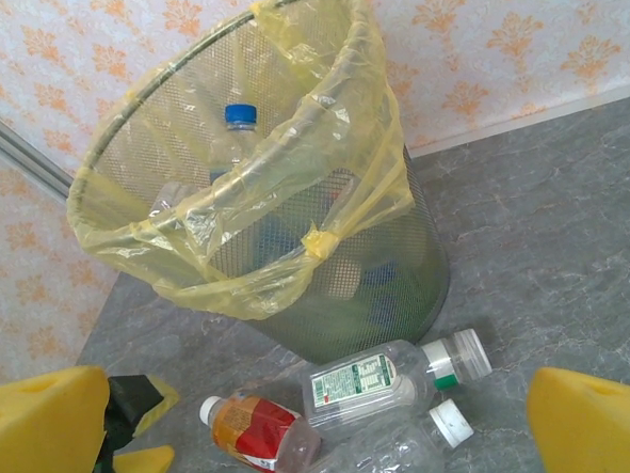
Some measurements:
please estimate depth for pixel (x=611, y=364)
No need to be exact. 33 centimeters
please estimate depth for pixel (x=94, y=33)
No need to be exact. 55 centimeters
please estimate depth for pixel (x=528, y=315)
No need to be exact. 38 centimeters
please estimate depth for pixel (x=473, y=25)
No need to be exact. 47 centimeters
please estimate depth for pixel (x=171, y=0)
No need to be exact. 50 centimeters
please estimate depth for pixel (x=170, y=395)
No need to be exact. 40 centimeters
